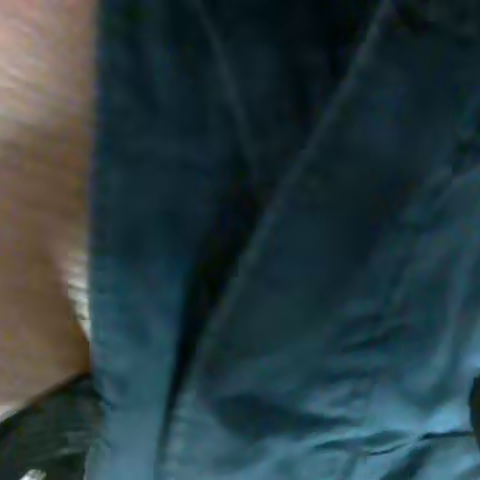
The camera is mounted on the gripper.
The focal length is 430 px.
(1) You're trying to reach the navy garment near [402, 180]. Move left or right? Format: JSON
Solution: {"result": "right"}
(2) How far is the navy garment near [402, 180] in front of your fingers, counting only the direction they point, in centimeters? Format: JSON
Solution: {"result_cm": 3.4}
